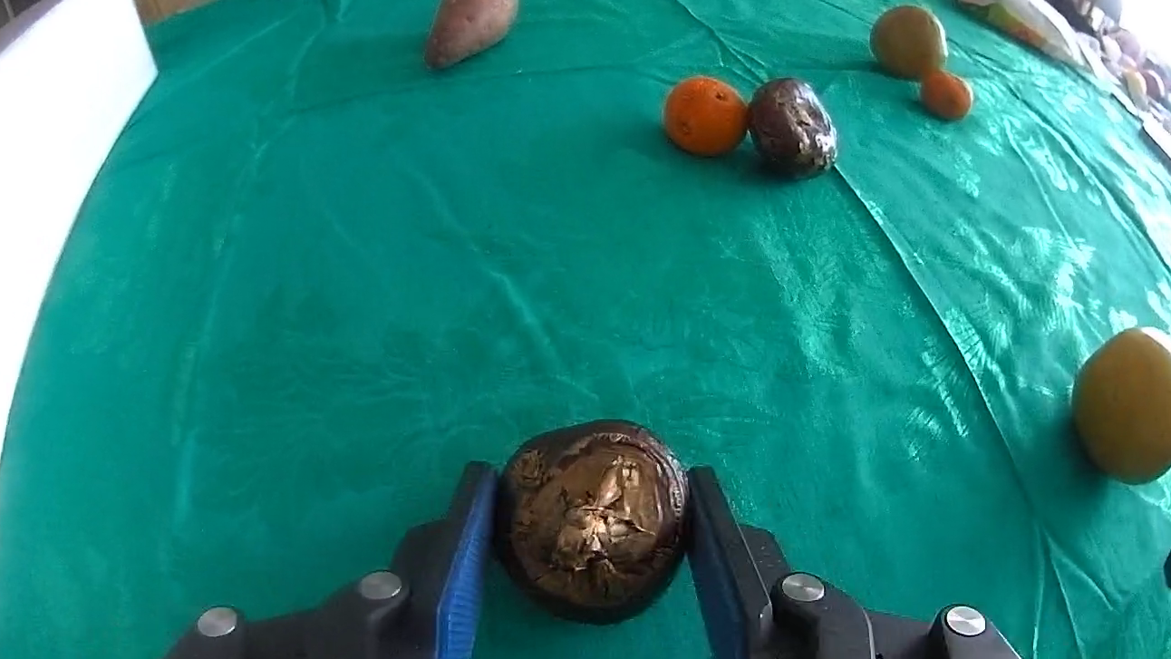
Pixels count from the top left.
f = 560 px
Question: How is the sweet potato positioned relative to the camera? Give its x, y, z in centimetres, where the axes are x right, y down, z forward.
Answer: -5.3, -15.0, 23.0

